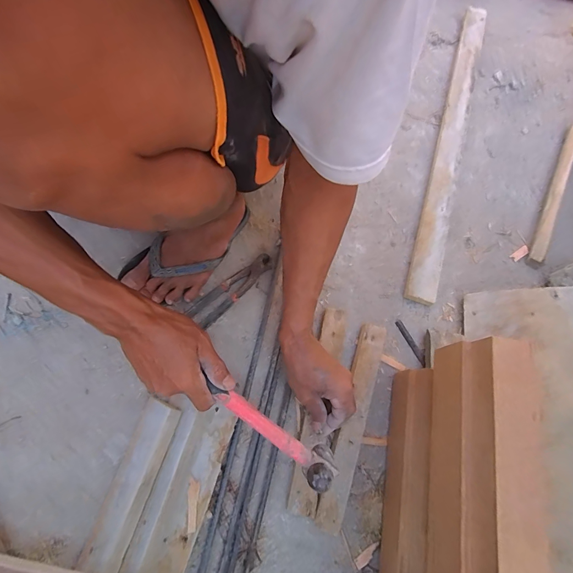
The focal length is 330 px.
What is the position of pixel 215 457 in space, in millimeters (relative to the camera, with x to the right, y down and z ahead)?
(-101, 241, 464)

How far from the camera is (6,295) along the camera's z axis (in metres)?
0.547

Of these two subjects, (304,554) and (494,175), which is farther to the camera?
(494,175)

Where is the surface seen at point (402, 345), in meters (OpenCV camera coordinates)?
(0.194, 0.099, 0.547)

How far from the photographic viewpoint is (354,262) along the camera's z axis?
1.956ft

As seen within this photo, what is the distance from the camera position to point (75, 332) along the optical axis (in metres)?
0.539

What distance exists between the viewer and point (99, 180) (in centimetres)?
17.7

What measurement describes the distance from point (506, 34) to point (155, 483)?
114.9cm

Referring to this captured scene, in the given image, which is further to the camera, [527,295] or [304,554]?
[527,295]

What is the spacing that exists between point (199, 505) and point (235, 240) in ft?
1.347

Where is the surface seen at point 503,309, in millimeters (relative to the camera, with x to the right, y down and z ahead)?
(347, 37, 524)

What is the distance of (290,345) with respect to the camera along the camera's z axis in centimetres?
43.2

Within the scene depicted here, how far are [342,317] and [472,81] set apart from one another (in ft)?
1.937

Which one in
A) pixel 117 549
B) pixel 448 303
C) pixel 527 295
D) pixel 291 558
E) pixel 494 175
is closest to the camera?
pixel 117 549

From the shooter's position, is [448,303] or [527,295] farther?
[448,303]

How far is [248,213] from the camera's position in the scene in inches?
24.11

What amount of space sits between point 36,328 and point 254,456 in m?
0.411

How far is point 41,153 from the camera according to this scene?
14.9 centimetres

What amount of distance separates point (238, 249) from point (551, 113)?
0.735 meters

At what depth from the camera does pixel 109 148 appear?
0.167 metres

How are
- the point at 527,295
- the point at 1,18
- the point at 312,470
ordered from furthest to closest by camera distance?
the point at 527,295
the point at 312,470
the point at 1,18

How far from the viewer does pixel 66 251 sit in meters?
0.327

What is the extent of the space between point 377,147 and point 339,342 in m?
0.330
